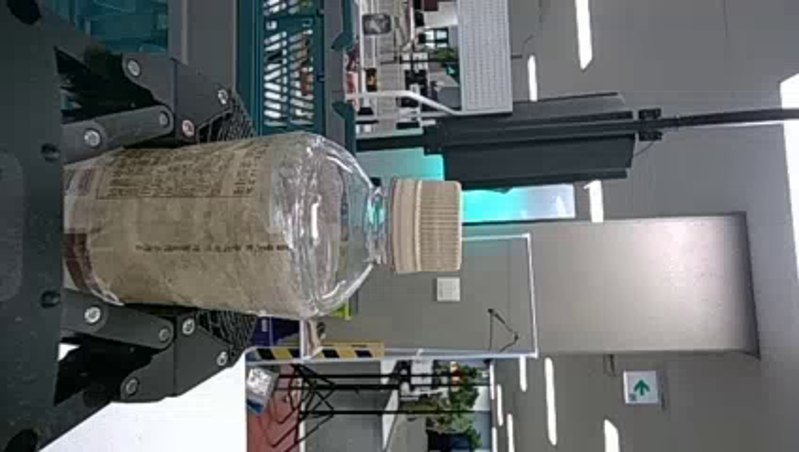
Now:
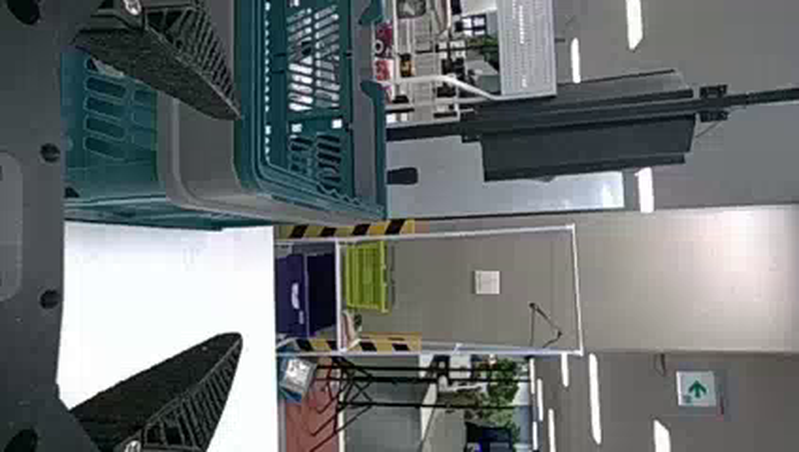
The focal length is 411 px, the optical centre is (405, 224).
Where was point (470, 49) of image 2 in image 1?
[432, 61]
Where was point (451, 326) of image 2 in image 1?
[413, 333]
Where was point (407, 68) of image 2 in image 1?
[373, 83]
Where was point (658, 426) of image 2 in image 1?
[608, 425]
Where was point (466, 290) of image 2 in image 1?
[428, 298]
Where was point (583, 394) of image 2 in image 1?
[540, 397]
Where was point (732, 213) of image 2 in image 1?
[669, 224]
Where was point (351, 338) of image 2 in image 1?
[314, 345]
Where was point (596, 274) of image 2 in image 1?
[550, 280]
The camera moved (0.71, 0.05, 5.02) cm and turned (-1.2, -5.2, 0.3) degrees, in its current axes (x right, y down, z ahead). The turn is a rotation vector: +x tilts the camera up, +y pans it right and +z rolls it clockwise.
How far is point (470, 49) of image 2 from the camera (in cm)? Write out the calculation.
Match in image 1: (432, 61)
Lens distortion: small
With the camera's turn undone = (432, 61) rotated by (1.2, 5.2, -0.3) degrees = (469, 49)
Parallax in x = 469 − 470 = -1 px, too small to triangulate
Depth ≈ 763.6 cm
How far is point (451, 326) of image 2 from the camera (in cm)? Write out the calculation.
Match in image 1: (413, 333)
Lens distortion: small
With the camera's turn undone = (413, 333) rotated by (1.2, 5.2, -0.3) degrees = (451, 324)
Parallax in y = 324 − 326 = -2 px, too small to triangulate
Depth ≈ 217.1 cm
